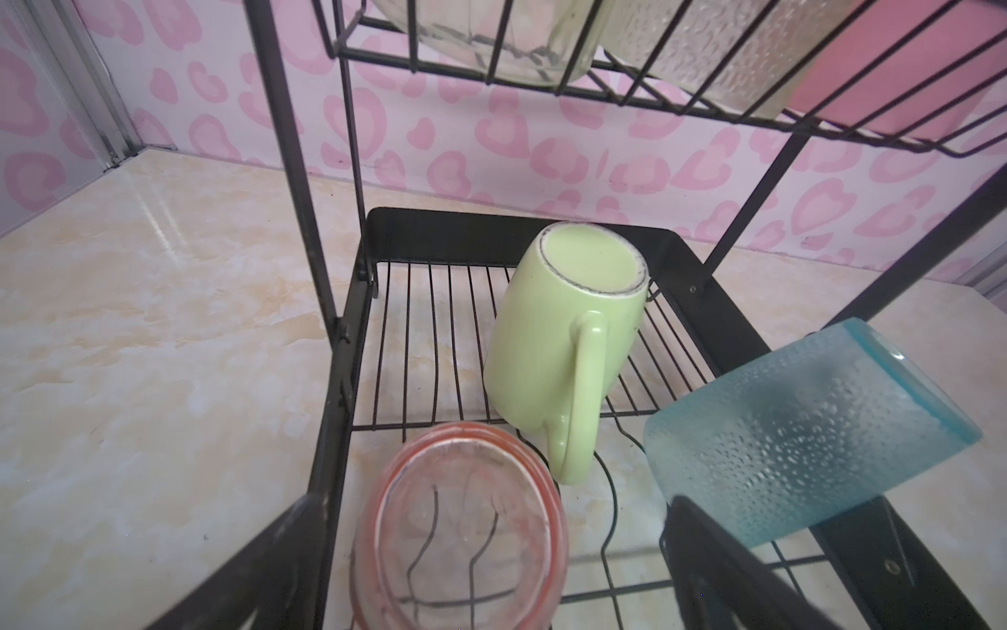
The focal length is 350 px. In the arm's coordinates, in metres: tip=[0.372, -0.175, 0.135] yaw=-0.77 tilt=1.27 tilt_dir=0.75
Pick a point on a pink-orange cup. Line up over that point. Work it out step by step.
Pink-orange cup: at (463, 534)
Going straight down, the gripper lands at: (477, 539)
Offset right in the picture ≈ -0.004 m
Offset up in the picture ≈ 0.000 m
Picture right, in the arm's axes = (cos(yaw), sin(yaw)) = (cos(-0.77), sin(-0.77)) = (0.718, -0.696)
Picture up, in the arm's axes = (-sin(yaw), cos(yaw)) = (0.696, 0.718)
Move = offset right × picture right + offset up × picture up = -0.004 × (0.718, -0.696) + 0.000 × (0.696, 0.718) = (-0.003, 0.003) m
Target = tip + move = (0.372, -0.175) + (-0.003, 0.003) = (0.369, -0.172) m
Distance to move = √((-0.003)² + 0.003²) = 0.004 m
Already lined up (within 0.02 m)? 0.004 < 0.02, so yes
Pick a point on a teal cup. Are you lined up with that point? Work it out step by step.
Teal cup: at (806, 426)
Going straight down, the gripper lands at: (477, 539)
Offset right in the picture ≈ 0.146 m
Offset up in the picture ≈ 0.045 m
Picture right, in the arm's axes = (cos(yaw), sin(yaw)) = (cos(-0.77), sin(-0.77)) = (0.718, -0.696)
Picture up, in the arm's axes = (-sin(yaw), cos(yaw)) = (0.696, 0.718)
Move = offset right × picture right + offset up × picture up = 0.146 × (0.718, -0.696) + 0.045 × (0.696, 0.718) = (0.136, -0.069) m
Target = tip + move = (0.372, -0.175) + (0.136, -0.069) = (0.508, -0.244) m
Distance to move = √(0.136² + (-0.069)²) = 0.153 m
Lined up (within 0.02 m)? 0.153 ≥ 0.02, so no
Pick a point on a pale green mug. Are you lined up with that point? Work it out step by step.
Pale green mug: at (549, 349)
Going straight down, the gripper lands at: (477, 539)
Offset right in the picture ≈ 0.036 m
Offset up in the picture ≈ 0.081 m
Picture right, in the arm's axes = (cos(yaw), sin(yaw)) = (cos(-0.77), sin(-0.77)) = (0.718, -0.696)
Picture up, in the arm's axes = (-sin(yaw), cos(yaw)) = (0.696, 0.718)
Move = offset right × picture right + offset up × picture up = 0.036 × (0.718, -0.696) + 0.081 × (0.696, 0.718) = (0.082, 0.033) m
Target = tip + move = (0.372, -0.175) + (0.082, 0.033) = (0.454, -0.142) m
Distance to move = √(0.082² + 0.033²) = 0.088 m
Lined up (within 0.02 m)? 0.088 ≥ 0.02, so no
